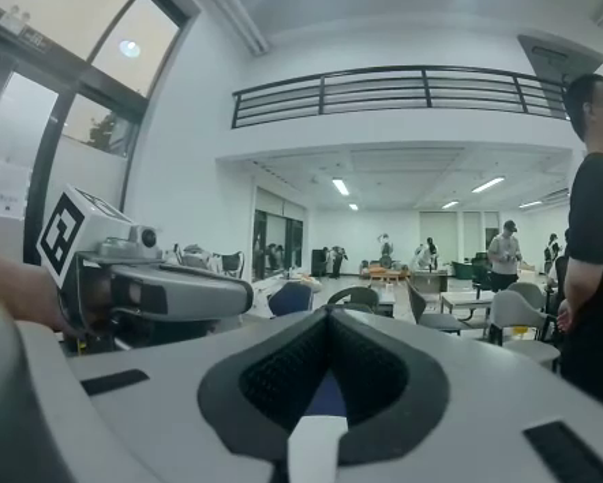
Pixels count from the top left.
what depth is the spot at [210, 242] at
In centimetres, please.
341.3
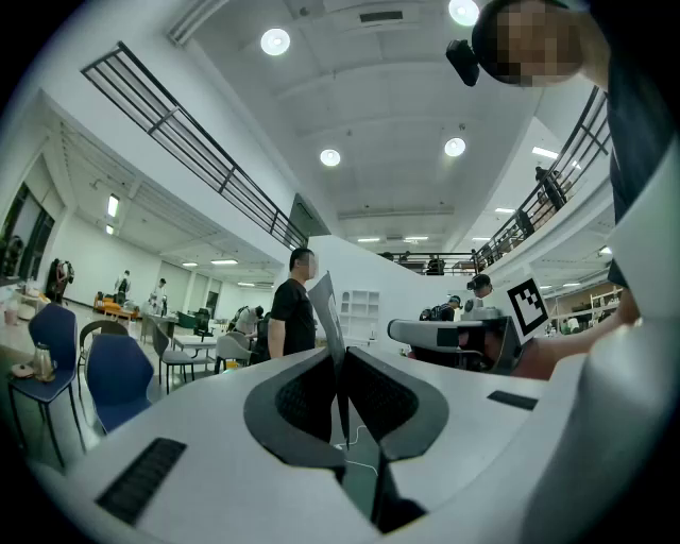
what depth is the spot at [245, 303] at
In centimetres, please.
736.8
